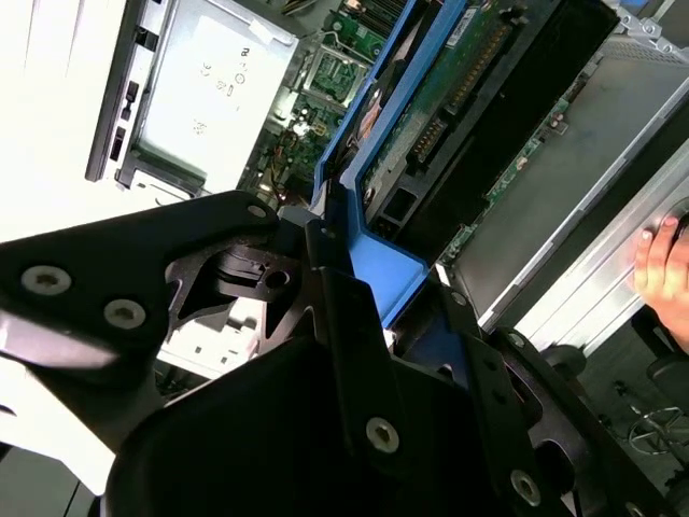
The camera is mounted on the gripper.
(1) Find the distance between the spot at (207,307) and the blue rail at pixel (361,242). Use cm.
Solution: That's roughly 4.9 cm.
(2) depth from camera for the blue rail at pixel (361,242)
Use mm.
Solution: I'd say 132 mm.
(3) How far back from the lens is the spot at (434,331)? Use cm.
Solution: Looks like 12.2 cm.
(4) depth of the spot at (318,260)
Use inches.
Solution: It's about 4.2 in away.
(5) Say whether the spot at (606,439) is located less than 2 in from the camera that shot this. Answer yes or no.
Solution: no
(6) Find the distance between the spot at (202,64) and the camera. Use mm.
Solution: That's 281 mm.
